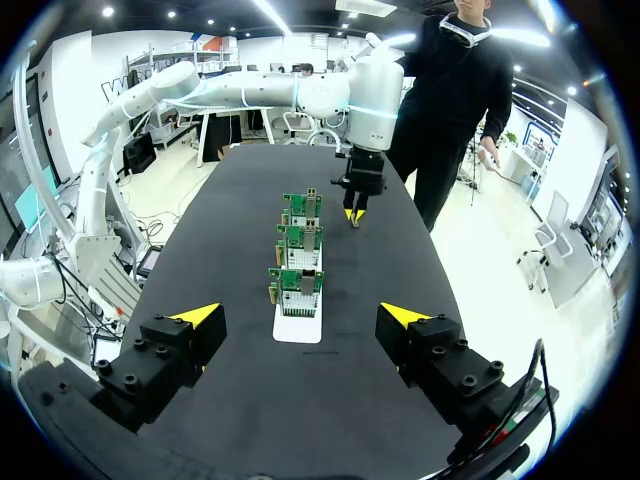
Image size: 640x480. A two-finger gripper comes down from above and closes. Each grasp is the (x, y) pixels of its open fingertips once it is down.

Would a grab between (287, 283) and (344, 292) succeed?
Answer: No

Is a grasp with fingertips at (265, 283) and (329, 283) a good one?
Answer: Yes

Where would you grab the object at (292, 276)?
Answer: [[267, 284], [327, 283]]

